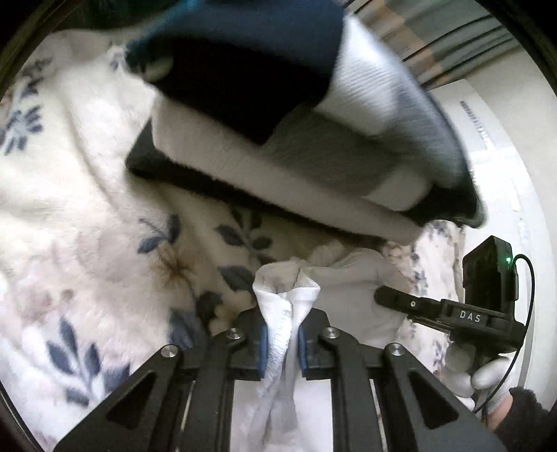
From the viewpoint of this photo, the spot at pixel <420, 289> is 31 centimeters away.
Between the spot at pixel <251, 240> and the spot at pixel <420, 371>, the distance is 15 centimeters.
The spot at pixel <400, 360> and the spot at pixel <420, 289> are 33 centimeters apart.
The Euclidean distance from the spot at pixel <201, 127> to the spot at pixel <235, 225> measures 9 centimeters.
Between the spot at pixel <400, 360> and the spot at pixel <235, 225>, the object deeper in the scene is the spot at pixel <235, 225>.
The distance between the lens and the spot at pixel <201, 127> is 9 centimeters.
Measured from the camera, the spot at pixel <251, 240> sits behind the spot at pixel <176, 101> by 10 centimeters.
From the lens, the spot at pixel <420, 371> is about 5 centimeters away.
